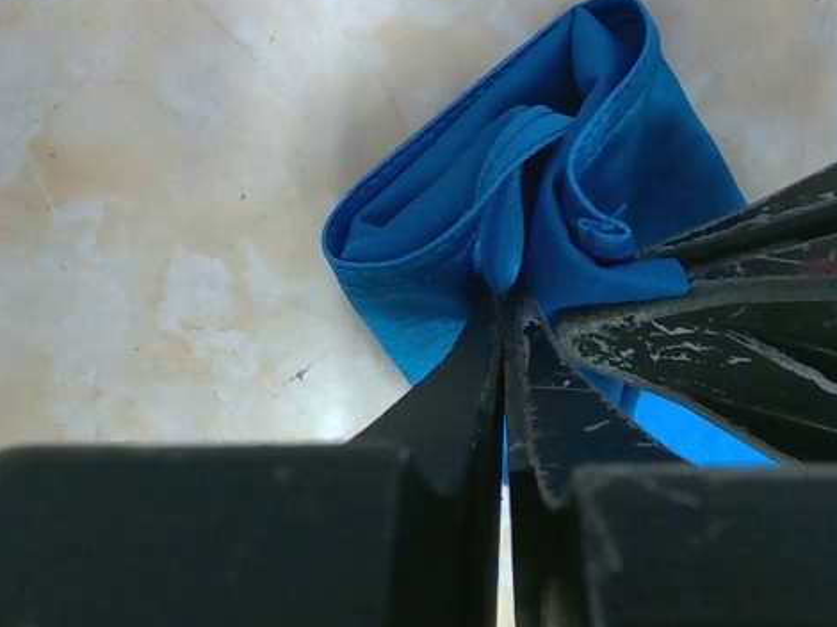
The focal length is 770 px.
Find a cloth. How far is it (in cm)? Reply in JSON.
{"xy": [565, 170], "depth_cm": 14.9}
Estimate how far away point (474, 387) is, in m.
0.098
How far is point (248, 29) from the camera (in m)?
0.152
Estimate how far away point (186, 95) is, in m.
0.149
